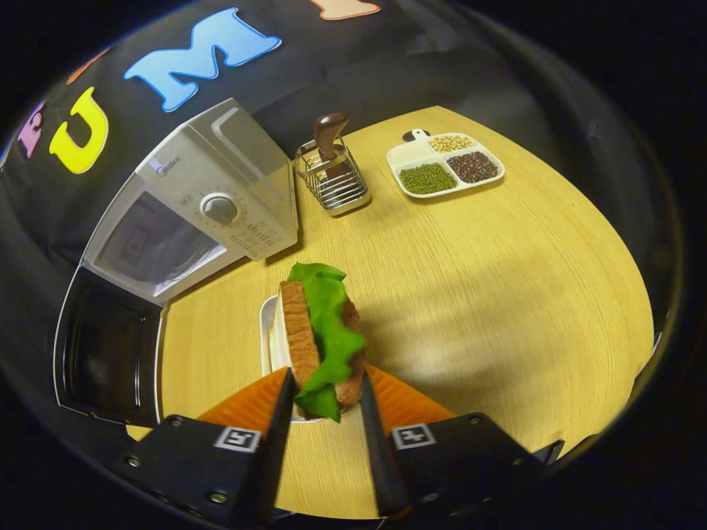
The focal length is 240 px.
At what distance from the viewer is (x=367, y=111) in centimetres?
40.9

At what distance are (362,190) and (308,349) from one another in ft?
0.798

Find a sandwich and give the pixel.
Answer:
(321, 335)

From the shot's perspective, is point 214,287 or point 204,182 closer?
point 204,182

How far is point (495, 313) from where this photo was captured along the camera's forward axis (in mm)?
182

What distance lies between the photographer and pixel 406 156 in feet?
0.982

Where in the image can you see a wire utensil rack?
[332,177]

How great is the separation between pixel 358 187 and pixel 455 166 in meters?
0.136

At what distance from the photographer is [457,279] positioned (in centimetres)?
21.4

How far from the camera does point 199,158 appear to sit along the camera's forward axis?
17.0 cm

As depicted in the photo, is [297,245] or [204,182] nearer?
[204,182]

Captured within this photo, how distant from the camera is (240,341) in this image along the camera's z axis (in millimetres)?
279

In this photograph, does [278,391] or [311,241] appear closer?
[278,391]

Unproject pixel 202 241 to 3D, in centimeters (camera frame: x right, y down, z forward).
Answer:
(-25.5, -4.8, 33.7)

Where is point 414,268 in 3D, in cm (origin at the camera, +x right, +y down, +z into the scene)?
(6.4, 0.4, 24.0)

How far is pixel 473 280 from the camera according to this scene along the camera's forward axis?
0.207 m

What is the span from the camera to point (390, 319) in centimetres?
22.1

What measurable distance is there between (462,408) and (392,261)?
0.183 meters

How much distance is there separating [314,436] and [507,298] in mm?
241

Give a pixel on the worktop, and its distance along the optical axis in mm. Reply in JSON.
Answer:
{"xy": [476, 280], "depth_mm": 206}
